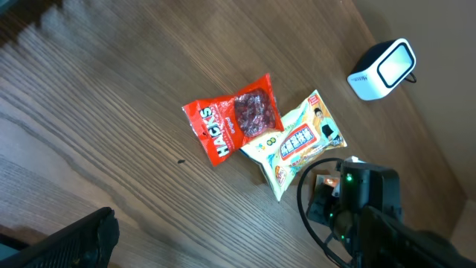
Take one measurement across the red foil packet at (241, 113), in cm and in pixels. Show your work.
Physical span ≈ 15.4 cm
Edge pixels: (197, 136), (273, 97)
Span in the image = √((273 − 197)² + (136 − 97)²) = 85 px
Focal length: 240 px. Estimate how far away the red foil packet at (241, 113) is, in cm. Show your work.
Depth = focal length × physical span / span in the image = 240 × 15.4 / 85 = 43.5 cm
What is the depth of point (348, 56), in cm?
56.5
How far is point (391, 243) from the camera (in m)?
0.075
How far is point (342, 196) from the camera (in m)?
0.337
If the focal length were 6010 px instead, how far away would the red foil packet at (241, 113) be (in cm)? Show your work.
Depth = focal length × physical span / span in the image = 6010 × 15.4 / 85 = 1088.9 cm
